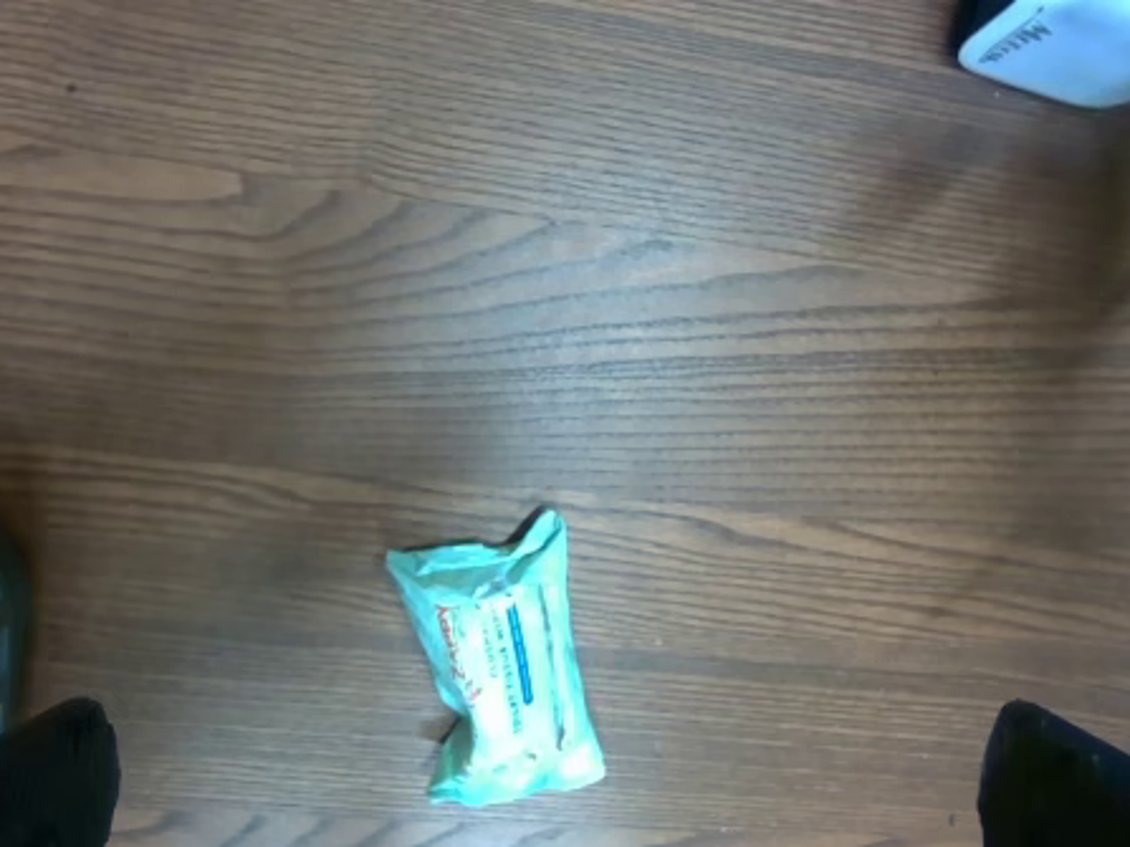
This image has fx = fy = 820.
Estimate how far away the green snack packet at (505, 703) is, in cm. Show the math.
True span: about 11.4 cm
Edge pixels: (476, 544), (523, 795)
Apparent span = sqrt((523 - 476)^2 + (795 - 544)^2) = 255 px
Distance = focal length * true span / apparent span = 820 * 11.4 / 255 = 36.7 cm
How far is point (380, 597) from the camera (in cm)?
37.2
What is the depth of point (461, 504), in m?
0.372
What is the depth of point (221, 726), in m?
0.371
